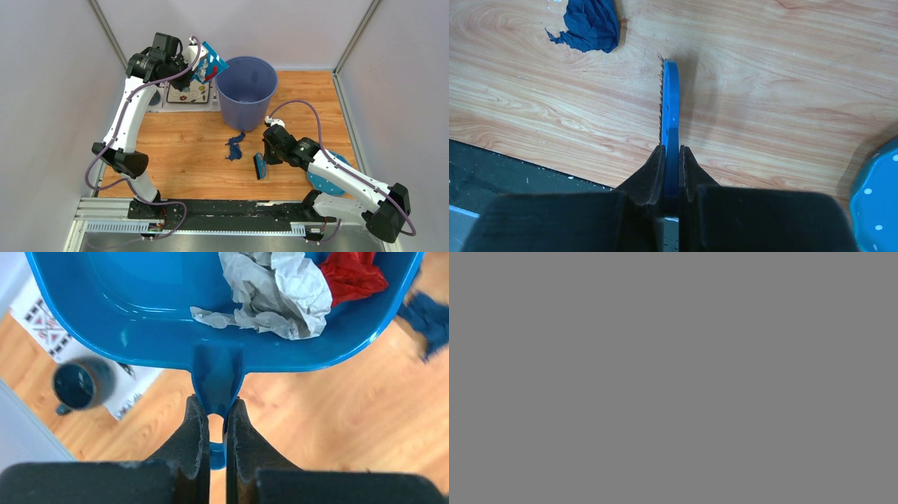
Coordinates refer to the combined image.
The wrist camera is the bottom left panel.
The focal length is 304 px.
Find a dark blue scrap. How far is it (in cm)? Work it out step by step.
Position in the image: (431, 319)
Endpoints: (411, 298), (446, 344)
Span in pixels = √((446 - 411)² + (344 - 298)²) = 58 px
Actual span ≈ 7.3 cm
Distance from the camera = focal length · actual span / span in pixels = 304 · 7.3 / 58 = 38.3 cm
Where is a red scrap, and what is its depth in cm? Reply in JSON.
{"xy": [358, 262], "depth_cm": 10.2}
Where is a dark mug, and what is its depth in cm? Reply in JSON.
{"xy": [78, 386], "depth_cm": 48.1}
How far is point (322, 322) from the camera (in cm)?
11.5
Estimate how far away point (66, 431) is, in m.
0.548
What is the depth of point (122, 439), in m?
0.527
